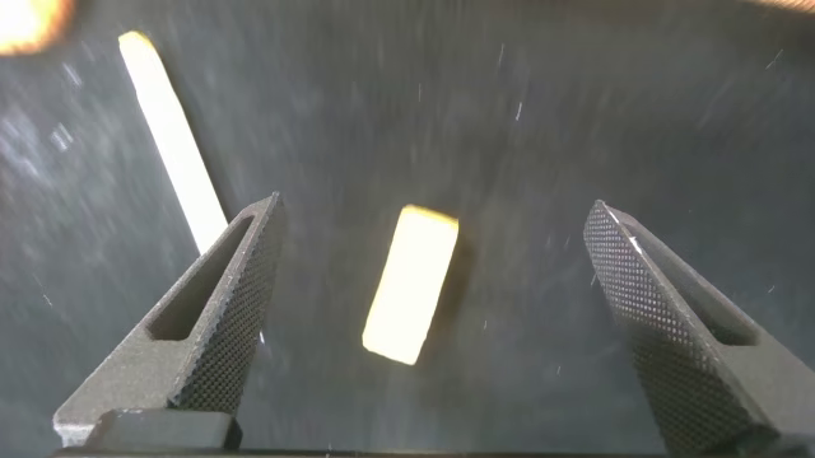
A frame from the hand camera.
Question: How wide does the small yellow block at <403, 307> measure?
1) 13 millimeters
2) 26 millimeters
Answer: 2

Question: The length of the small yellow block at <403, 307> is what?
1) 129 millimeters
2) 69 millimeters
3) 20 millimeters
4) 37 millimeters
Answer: 2

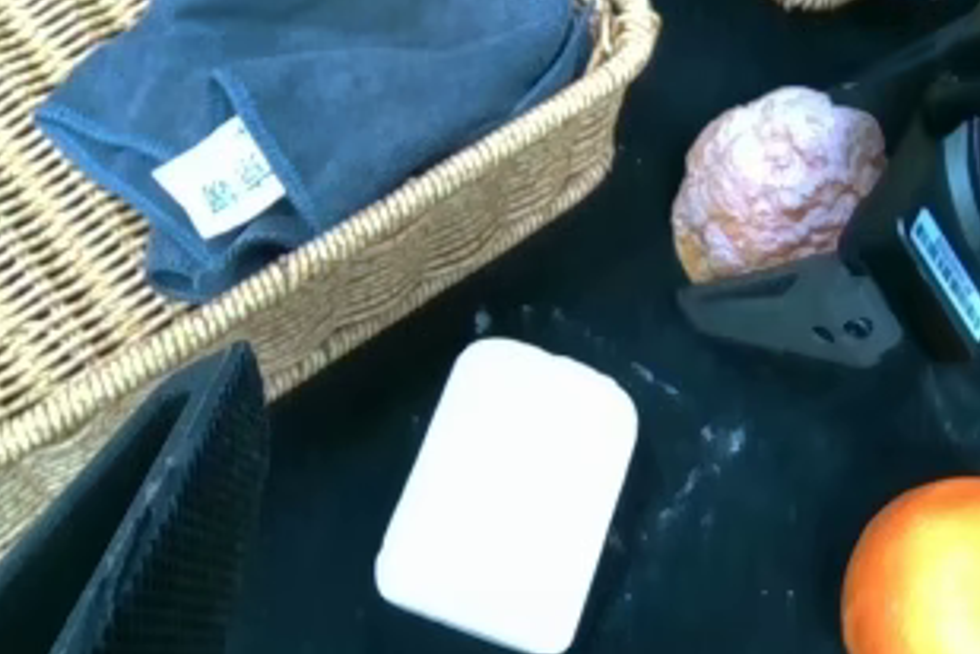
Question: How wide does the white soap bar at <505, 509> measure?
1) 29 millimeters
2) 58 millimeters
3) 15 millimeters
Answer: 2

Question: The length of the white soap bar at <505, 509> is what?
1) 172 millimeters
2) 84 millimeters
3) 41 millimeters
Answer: 2

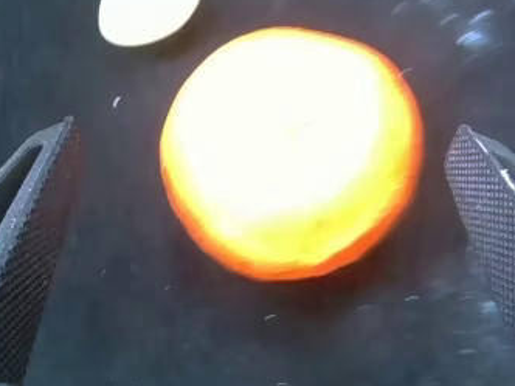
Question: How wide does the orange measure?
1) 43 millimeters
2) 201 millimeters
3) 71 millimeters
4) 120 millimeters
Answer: 3

